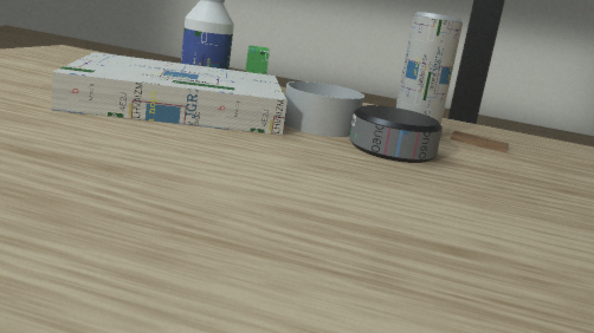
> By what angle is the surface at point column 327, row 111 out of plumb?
roughly 3°
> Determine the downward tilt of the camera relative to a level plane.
roughly 18°
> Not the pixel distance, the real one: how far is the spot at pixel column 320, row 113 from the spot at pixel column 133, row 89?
roughly 17.4 centimeters
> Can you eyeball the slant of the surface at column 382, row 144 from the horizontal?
roughly 90°
